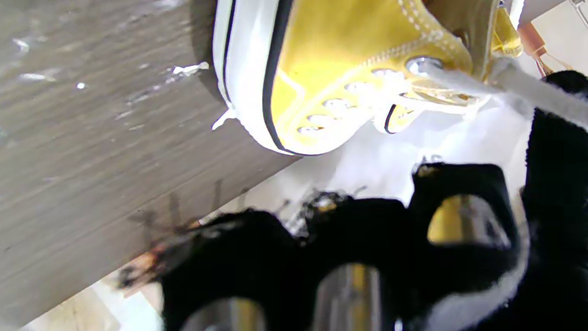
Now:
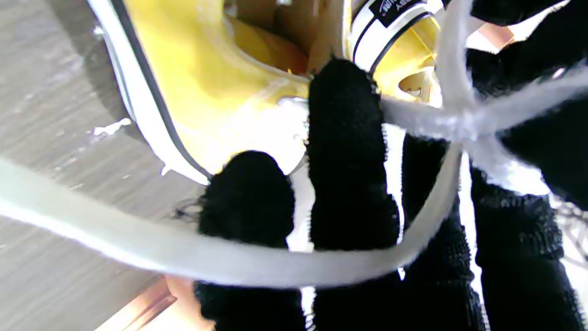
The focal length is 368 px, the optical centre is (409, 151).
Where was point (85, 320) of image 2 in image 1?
[93, 270]
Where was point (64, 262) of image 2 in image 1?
[98, 205]
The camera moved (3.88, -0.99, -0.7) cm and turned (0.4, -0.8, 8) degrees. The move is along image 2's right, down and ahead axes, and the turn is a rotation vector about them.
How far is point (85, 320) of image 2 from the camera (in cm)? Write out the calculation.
Match in image 1: (93, 270)
Lens distortion: too large to triangulate
Depth ~ 33.0 cm
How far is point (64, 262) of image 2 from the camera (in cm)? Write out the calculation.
Match in image 1: (98, 205)
Lens distortion: too large to triangulate
Depth ~ 22.1 cm
